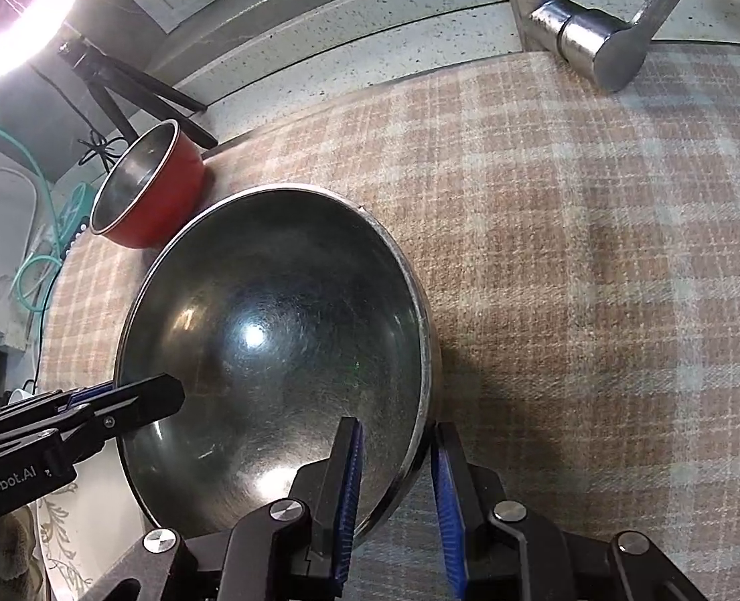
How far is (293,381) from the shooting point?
17.3 cm

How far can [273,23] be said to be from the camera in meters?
0.351

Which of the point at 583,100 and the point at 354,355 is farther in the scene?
the point at 583,100

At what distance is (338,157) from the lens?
25.4 cm

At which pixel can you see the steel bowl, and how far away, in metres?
[276, 360], 0.178 metres

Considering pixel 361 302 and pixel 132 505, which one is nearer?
pixel 361 302

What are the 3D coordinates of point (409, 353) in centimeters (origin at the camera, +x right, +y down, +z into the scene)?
(1.4, 1.9, 14.8)

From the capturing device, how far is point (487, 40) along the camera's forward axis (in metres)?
0.286

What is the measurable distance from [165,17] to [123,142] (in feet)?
0.672

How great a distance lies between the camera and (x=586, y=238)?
0.545 feet

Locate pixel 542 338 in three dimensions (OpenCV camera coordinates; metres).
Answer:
(0.072, 0.015, 0.161)

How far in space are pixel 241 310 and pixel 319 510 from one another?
0.125 meters

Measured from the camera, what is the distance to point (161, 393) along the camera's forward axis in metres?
0.162

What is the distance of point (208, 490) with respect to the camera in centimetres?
15.4

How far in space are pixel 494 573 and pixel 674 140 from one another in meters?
0.215

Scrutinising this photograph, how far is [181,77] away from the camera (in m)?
0.410

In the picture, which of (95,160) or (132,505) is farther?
(95,160)

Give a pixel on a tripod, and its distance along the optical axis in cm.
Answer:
[104,71], 29.7 cm

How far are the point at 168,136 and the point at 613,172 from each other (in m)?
0.326
